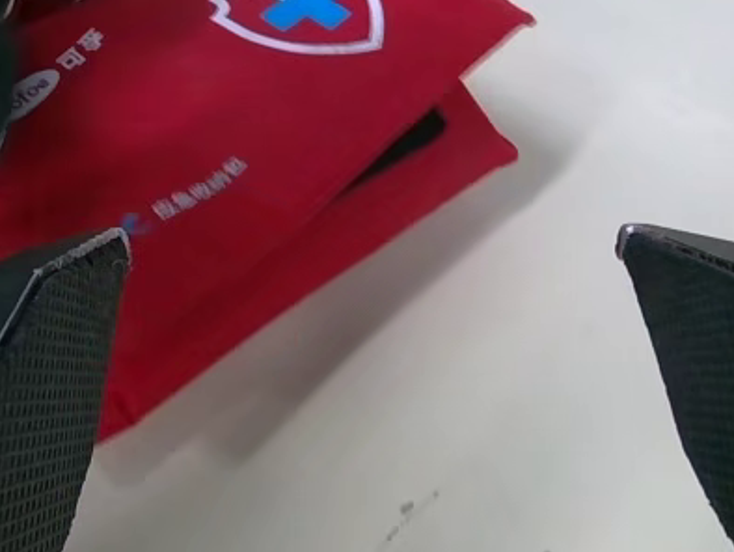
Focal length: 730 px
Prompt: Find the distance between pixel (x=198, y=88) and the camera. In cm, please. Round it. Just the number.
Response: 23

Prompt: the depth at pixel (x=228, y=34)? In cm, please. Round it. Just the number.
Response: 24

Prompt: Please tell me the depth of pixel (x=295, y=79) as seen from the camera. In cm, please. Round it. Just the number.
Response: 23

Prompt: closest to cam between pixel (x=457, y=202) and pixel (x=407, y=407)?
Response: pixel (x=407, y=407)

